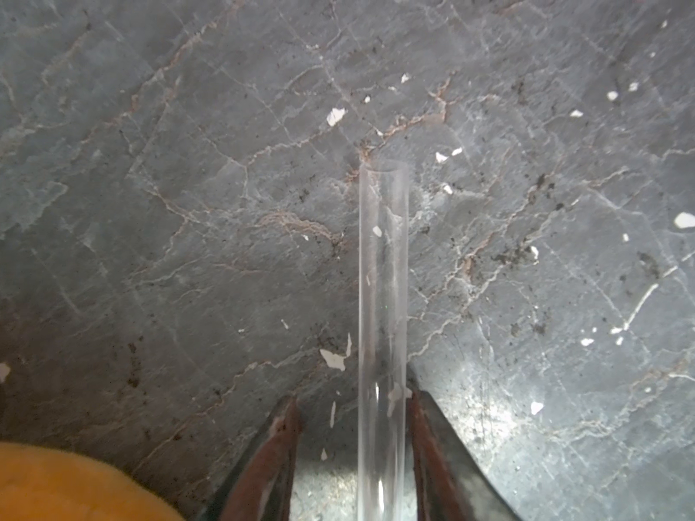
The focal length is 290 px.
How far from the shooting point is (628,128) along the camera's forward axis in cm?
9.4

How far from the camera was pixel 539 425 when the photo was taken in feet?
0.323

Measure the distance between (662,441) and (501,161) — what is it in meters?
0.103

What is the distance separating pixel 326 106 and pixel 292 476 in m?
0.112

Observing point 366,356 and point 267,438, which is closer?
point 267,438

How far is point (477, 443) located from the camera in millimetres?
99

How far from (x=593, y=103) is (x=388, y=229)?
7.9 cm

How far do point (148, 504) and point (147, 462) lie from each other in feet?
0.056

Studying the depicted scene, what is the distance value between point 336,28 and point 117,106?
7.8 centimetres

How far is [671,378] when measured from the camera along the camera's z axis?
0.097 m

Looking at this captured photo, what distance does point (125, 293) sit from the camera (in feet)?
0.330

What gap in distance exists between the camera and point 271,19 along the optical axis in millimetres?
95

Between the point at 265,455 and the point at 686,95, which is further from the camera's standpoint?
the point at 686,95

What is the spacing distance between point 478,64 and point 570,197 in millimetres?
52

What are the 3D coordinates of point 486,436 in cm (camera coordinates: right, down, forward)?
(4.7, 5.5, 9.9)

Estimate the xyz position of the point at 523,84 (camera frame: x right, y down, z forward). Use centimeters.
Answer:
(5.9, -5.5, 9.4)

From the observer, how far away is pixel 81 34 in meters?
0.097

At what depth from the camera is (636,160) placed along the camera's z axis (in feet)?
0.309

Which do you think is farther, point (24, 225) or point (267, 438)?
point (24, 225)

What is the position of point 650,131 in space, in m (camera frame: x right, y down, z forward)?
(0.102, -0.040, 0.094)

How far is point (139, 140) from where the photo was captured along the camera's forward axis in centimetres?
9.8
